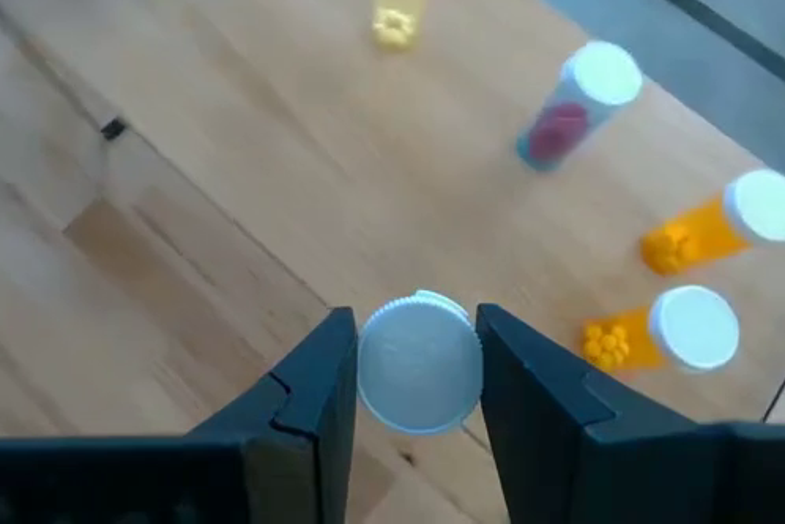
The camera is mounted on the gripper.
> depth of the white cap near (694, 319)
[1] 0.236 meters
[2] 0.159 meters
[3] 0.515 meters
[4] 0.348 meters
[2]
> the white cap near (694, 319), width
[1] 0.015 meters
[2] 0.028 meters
[2]
